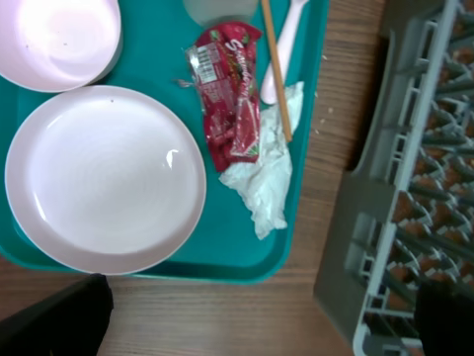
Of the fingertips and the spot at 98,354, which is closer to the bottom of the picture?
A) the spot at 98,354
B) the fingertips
A

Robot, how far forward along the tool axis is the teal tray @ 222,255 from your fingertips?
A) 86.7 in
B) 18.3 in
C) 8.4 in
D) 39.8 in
C

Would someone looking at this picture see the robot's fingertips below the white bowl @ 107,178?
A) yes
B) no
A

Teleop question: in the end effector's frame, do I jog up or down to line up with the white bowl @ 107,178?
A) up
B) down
B

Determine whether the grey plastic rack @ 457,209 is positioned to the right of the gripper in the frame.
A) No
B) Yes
B

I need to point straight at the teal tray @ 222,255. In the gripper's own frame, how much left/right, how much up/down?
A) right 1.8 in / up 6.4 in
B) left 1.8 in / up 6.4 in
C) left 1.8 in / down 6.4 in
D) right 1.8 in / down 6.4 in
C

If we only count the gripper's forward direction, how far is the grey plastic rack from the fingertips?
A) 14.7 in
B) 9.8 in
B

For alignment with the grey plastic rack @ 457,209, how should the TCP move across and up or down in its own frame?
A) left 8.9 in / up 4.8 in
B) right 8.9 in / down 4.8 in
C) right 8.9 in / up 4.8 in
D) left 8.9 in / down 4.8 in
B

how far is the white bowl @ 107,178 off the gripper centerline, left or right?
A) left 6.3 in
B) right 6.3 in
A

